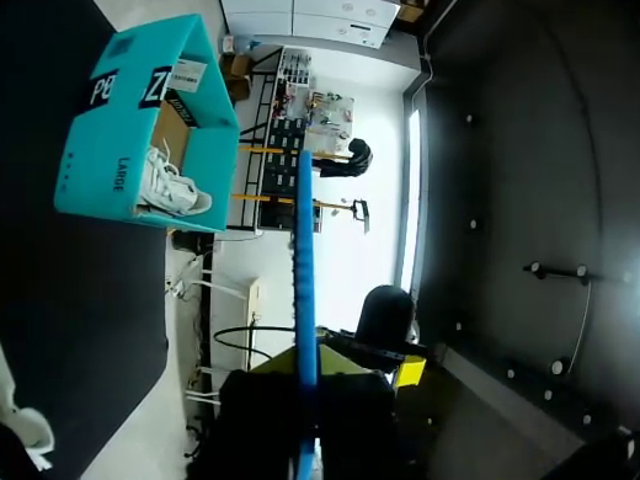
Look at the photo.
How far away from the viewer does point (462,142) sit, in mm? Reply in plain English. Along the camera's viewing axis, point (462,142) is 3199 mm out.
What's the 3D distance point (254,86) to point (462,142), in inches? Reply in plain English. distance from point (254,86) to point (462,142) is roughly 120.0 in
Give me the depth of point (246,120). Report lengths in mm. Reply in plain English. Point (246,120) is at a depth of 3052 mm.
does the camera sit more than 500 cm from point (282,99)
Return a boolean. False
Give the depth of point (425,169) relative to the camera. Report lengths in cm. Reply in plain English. The z-distance from the camera to point (425,169) is 302.5 cm.
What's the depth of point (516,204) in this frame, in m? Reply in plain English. Point (516,204) is at a depth of 2.306 m.
